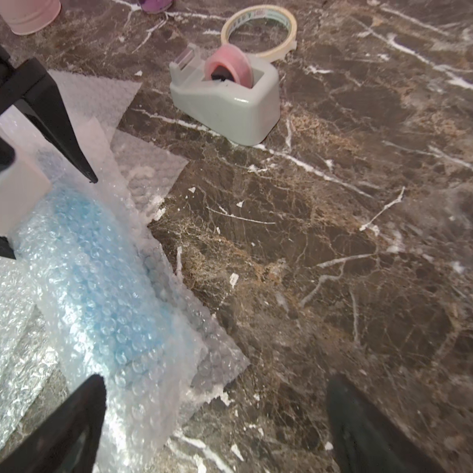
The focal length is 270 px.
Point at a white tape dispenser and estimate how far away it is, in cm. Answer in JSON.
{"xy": [225, 89], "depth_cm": 23.8}
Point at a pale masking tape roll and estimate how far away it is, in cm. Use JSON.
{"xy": [280, 17], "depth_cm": 33.2}
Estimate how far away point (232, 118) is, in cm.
25.1
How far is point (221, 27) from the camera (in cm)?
35.3
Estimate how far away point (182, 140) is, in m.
0.291
